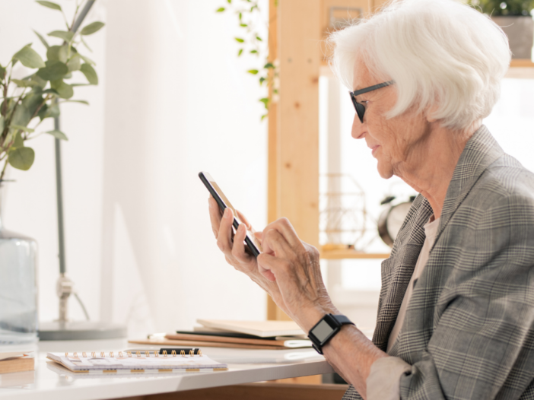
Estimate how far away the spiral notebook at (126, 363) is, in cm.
141.0
